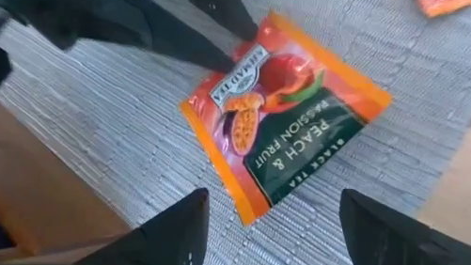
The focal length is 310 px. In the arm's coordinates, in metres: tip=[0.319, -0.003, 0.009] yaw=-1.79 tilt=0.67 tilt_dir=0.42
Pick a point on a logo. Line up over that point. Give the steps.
Logo: pixel (240, 80)
Spot straight below the gripper: (294, 206)
Gap right in the picture: about -0.021 m
Gap up in the picture: about 0.055 m
Picture right, in the arm's axes = (cos(yaw), sin(yaw)) = (cos(-1.79), sin(-1.79)) = (-0.217, -0.976)
Picture up, in the arm's axes = (-sin(yaw), cos(yaw)) = (0.976, -0.217)
Move = gap right * picture right + gap up * picture up = -0.021 * (-0.217, -0.976) + 0.055 * (0.976, -0.217) = (0.058, 0.009) m
Goal = tip + move = (0.319, -0.003) + (0.058, 0.009) = (0.377, 0.006) m
Distance to move = sqrt(0.058^2 + 0.009^2) = 0.059 m
Lined up to begin with (within 0.02 m)? 0.059 >= 0.02, so no
